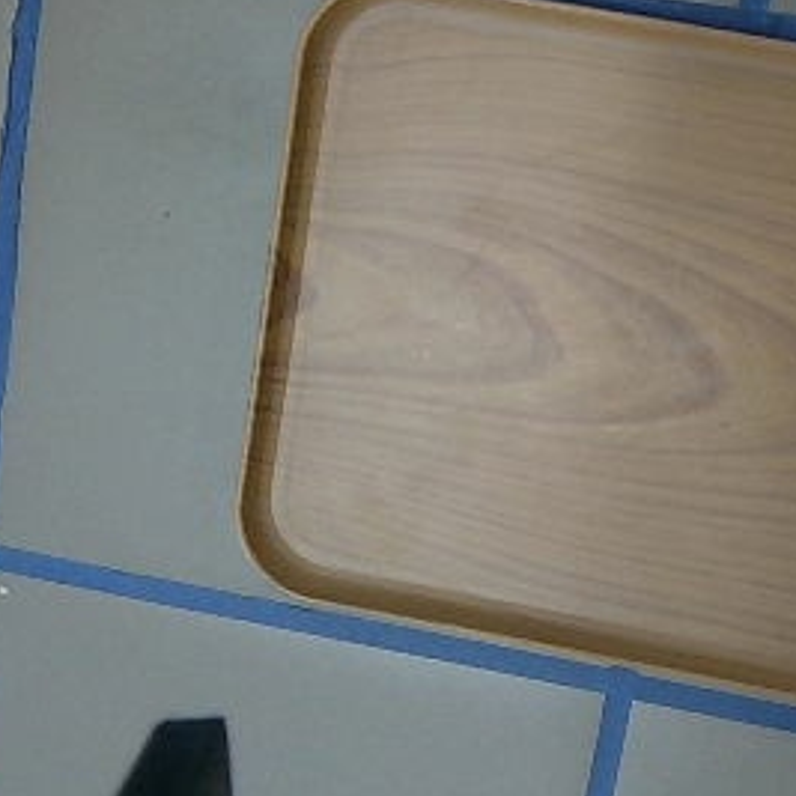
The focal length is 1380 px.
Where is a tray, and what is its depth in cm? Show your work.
Pixel: (702, 353)
Opposite edges: (672, 673), (784, 42)
Size in the image = √((784 - 672)² + (673 - 42)²) = 641 px
Physical size ≈ 22.5 cm
Distance from the camera = focal length × physical size / size in the image = 1380 × 22.5 / 641 = 48.4 cm
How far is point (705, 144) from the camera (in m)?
0.46
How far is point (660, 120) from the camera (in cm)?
45.8
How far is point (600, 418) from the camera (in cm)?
47.8
